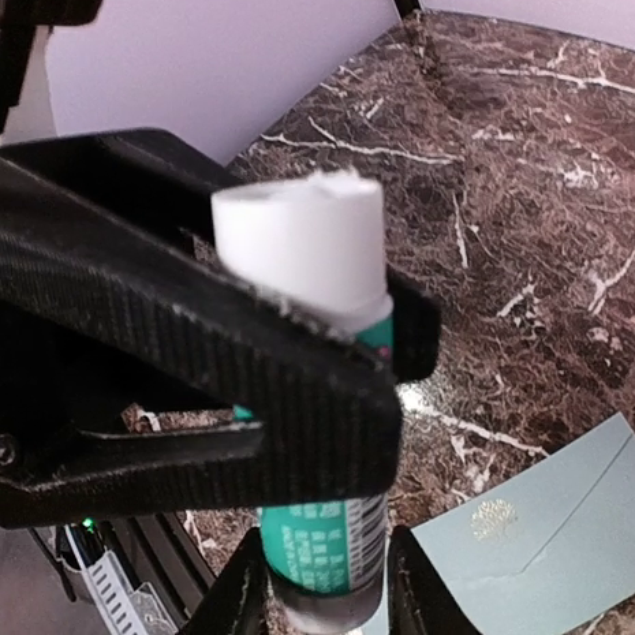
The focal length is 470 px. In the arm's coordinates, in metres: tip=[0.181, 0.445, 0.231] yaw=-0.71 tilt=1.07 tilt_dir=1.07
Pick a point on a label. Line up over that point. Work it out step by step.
Label: at (325, 546)
Where the gripper would land: (327, 545)
Error right in the picture ≈ 0.012 m
Error up in the picture ≈ -0.003 m
Picture right, in the arm's axes = (cos(yaw), sin(yaw)) = (cos(-0.71), sin(-0.71)) = (0.758, -0.652)
Picture up, in the arm's axes = (-sin(yaw), cos(yaw)) = (0.652, 0.758)
Move = error right × picture right + error up × picture up = 0.012 × (0.758, -0.652) + (-0.003) × (0.652, 0.758) = (0.007, -0.010) m
Goal = tip + move = (0.181, 0.445) + (0.007, -0.010) = (0.188, 0.435) m
Distance to move = √(0.007² + (-0.010)²) = 0.012 m
Already lined up (within 0.02 m)? 0.012 < 0.02, so yes
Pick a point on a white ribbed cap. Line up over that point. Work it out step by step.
White ribbed cap: at (303, 239)
Where the gripper would land: (327, 545)
Error right in the picture ≈ 0.023 m (measured parallel to the ground, though from here the point appears left of the landing spot)
Error up in the picture ≈ 0.026 m
Picture right, in the arm's axes = (cos(yaw), sin(yaw)) = (cos(-0.71), sin(-0.71)) = (0.758, -0.652)
Picture up, in the arm's axes = (-sin(yaw), cos(yaw)) = (0.652, 0.758)
Move = error right × picture right + error up × picture up = 0.023 × (0.758, -0.652) + 0.026 × (0.652, 0.758) = (0.034, 0.005) m
Goal = tip + move = (0.181, 0.445) + (0.034, 0.005) = (0.215, 0.450) m
Distance to move = √(0.034² + 0.005²) = 0.034 m
Already lined up (within 0.02 m)? 0.034 ≥ 0.02, so no
